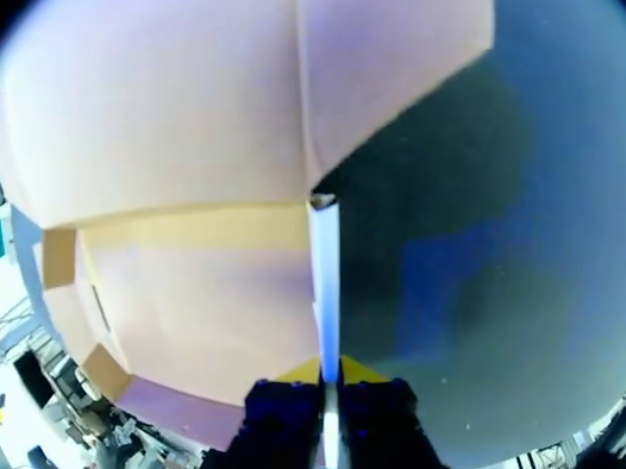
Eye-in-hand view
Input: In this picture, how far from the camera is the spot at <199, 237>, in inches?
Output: Roughly 4.3 inches.
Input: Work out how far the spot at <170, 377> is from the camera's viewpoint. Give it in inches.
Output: Its depth is about 5.7 inches.
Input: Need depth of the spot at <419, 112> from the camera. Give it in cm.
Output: Roughly 8.5 centimeters.
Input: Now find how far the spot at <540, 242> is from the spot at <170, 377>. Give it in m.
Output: ~0.253 meters
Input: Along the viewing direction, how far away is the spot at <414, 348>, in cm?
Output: 10.6 centimeters.
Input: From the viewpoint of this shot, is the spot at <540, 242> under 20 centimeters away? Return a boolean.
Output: true
